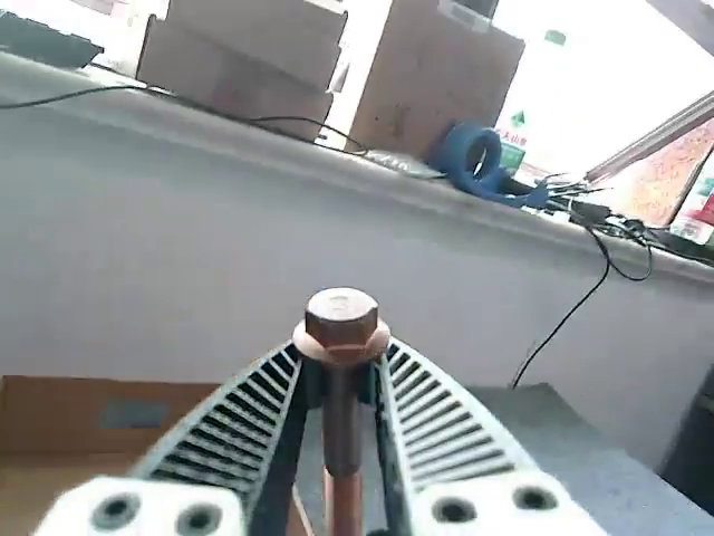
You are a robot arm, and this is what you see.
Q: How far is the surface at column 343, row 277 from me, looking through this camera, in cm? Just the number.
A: 57
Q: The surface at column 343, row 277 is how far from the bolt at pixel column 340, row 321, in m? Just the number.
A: 0.46
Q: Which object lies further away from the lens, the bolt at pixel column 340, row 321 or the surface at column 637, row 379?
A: surface at column 637, row 379
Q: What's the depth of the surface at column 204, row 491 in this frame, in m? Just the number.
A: 0.07
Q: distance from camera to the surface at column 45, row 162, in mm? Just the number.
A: 408
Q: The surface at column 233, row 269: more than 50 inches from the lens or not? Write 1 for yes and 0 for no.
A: 0
